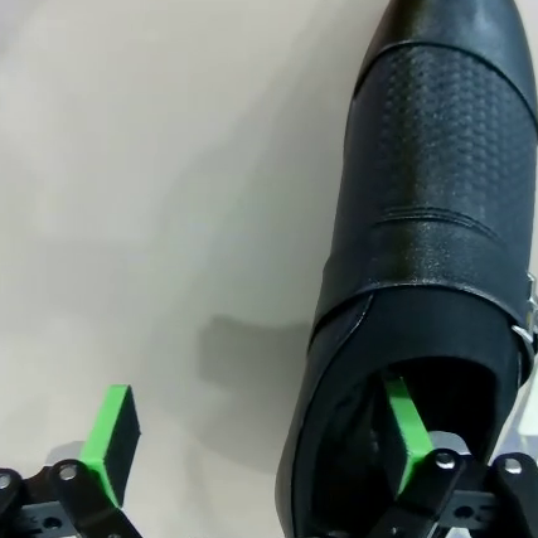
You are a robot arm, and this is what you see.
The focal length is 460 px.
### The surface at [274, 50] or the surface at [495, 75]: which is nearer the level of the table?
The surface at [274, 50]

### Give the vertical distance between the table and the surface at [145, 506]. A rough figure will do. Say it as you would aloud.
Zero centimetres

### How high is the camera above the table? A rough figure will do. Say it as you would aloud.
Twenty centimetres

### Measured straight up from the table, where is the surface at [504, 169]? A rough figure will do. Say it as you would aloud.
Six centimetres

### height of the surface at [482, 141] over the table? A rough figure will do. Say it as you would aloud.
Six centimetres

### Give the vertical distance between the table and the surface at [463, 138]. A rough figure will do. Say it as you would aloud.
Six centimetres

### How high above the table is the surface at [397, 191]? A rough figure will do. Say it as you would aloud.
Seven centimetres

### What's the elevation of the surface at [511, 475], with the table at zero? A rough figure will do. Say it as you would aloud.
Twelve centimetres

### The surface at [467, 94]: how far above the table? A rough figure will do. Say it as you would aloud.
Five centimetres

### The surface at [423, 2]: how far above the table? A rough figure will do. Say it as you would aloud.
Three centimetres

